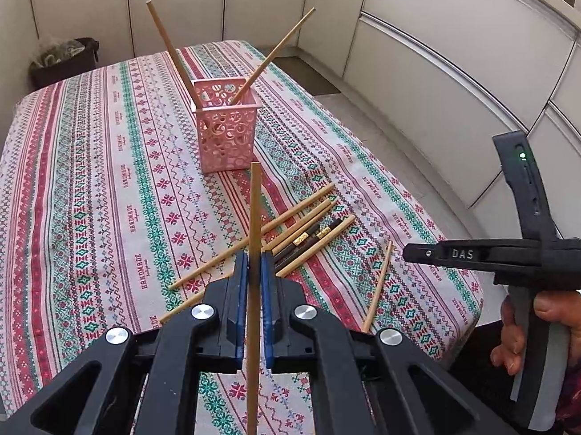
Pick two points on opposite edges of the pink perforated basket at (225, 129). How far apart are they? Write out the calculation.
Real size: about 12.1 cm
Edge pixels: (224, 78), (234, 169)
Size in the image = sqrt((234 - 224)^2 + (169 - 78)^2) = 92 px
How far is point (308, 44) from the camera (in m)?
1.20
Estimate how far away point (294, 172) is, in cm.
36.4
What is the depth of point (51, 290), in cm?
22.4
